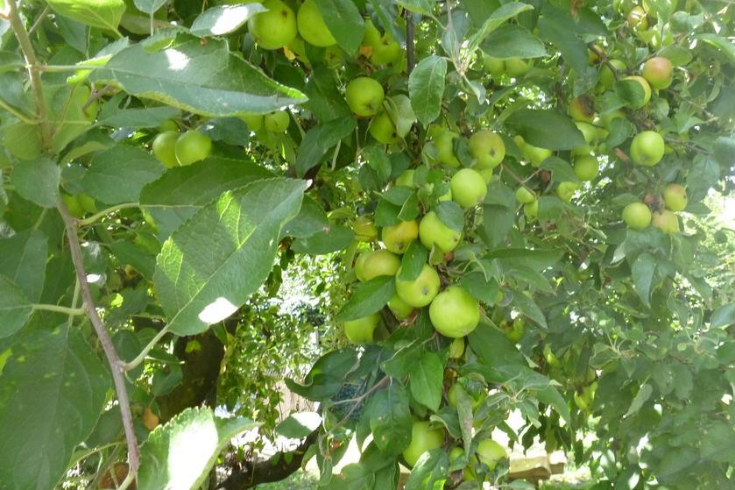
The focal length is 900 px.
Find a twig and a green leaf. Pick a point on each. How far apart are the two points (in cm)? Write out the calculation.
Twig: pixel (102, 340), depth ≈ 39.7 cm
Green leaf: pixel (194, 78), depth ≈ 37.3 cm
Difference across the image ≈ 12.2 cm
Depth difference = 39.7 - 37.3 = 2.4 cm
Distance = √(difference across the image² + depth difference²) = √(12.2² + 2.4²) = 12.4 cm
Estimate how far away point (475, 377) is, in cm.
58.6
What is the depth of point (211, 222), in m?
0.400
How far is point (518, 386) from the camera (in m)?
0.563
